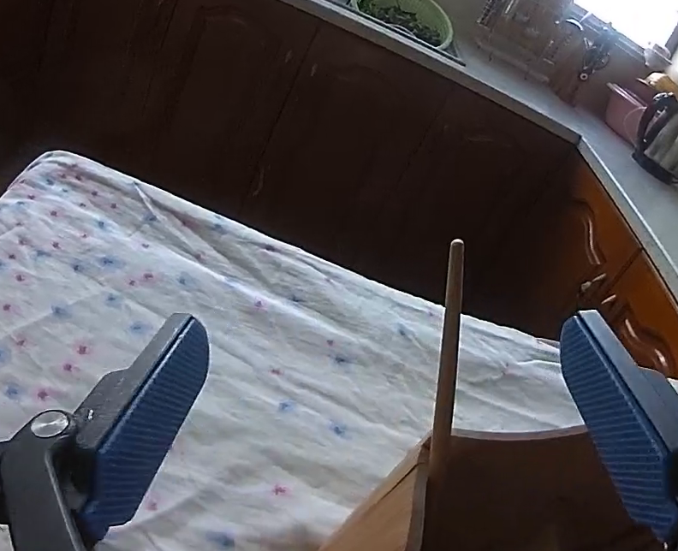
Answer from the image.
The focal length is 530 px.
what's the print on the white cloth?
Small scattered pink and blue spots
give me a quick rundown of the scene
It's a kitchen seen from a gripper with two blue ridged pads, over a surface covered in a patterned white cloth. A brown wooden object with a thin upright stick is between the jaws at the bottom. Brown cabinets and a counter with various kitchen items run along the back.
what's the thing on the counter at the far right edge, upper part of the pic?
A kettle
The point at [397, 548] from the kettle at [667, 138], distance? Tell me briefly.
Roughly 148.7 centimetres.
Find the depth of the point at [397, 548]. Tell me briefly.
It's 17.6 centimetres away.
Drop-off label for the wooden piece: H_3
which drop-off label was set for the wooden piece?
The drop-off label for the wooden piece is H_3.
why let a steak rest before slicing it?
Resting helps the meat hold on to its juices when you cut it.
